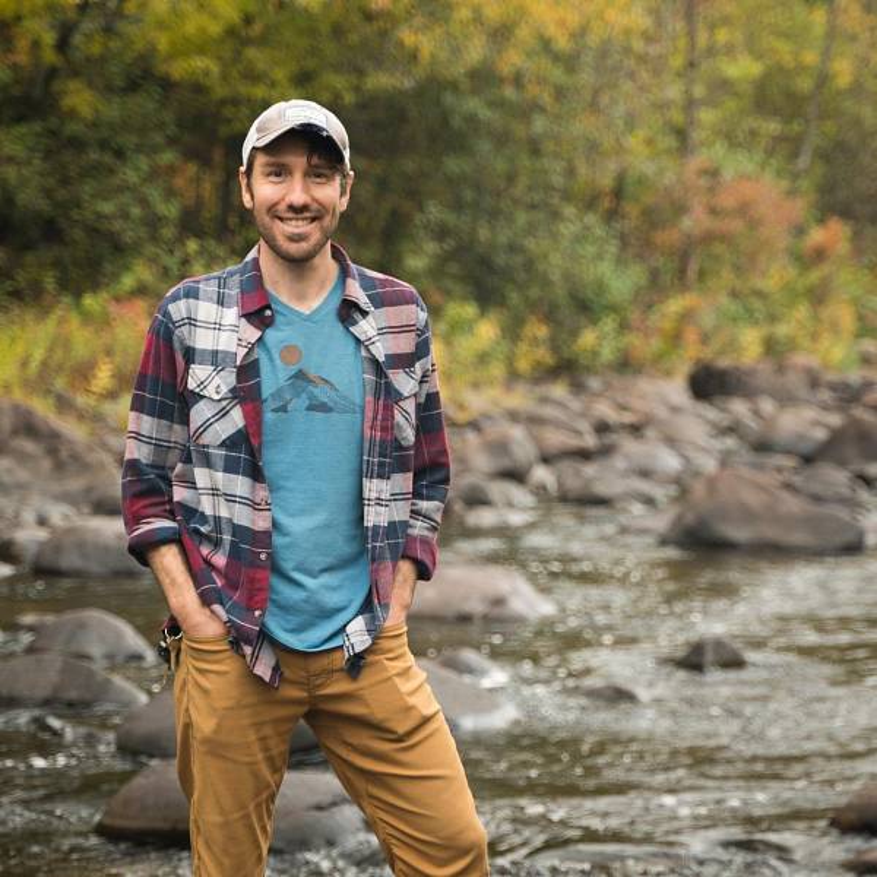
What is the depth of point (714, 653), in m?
8.406
